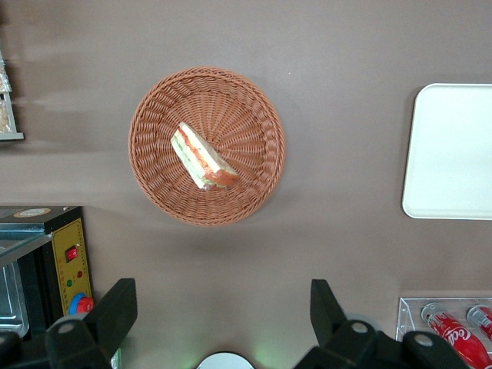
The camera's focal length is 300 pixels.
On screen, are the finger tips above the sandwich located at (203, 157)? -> No.
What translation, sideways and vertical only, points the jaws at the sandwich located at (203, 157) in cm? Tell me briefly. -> Adjust 6.2 centimetres to the left and 4.6 centimetres up.
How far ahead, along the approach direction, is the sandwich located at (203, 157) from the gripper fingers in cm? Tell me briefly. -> Approx. 35.5 centimetres.
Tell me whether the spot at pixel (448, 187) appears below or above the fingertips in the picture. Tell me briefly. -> The spot at pixel (448, 187) appears above the fingertips in the picture.
